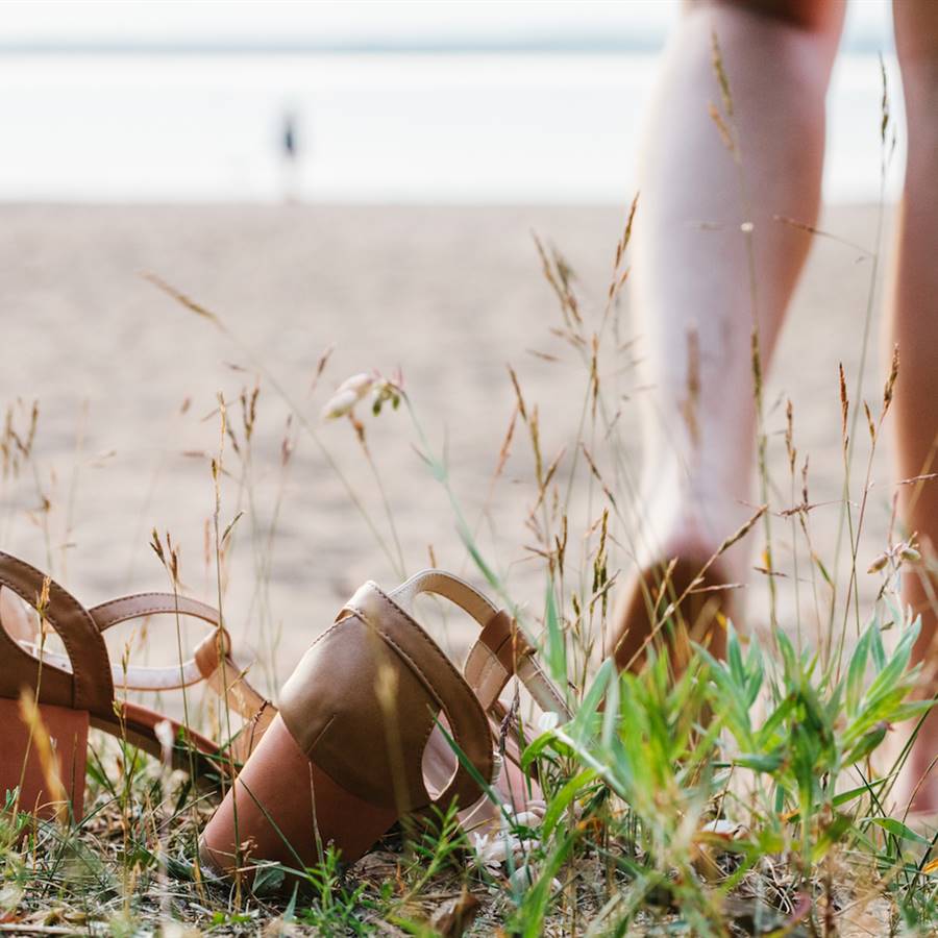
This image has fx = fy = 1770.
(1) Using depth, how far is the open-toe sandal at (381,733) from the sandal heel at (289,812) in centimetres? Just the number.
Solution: 4.9
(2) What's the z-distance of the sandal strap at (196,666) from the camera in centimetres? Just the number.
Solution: 82.4
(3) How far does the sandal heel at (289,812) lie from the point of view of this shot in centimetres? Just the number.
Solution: 65.5
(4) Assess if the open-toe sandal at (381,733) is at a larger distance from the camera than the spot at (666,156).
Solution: no
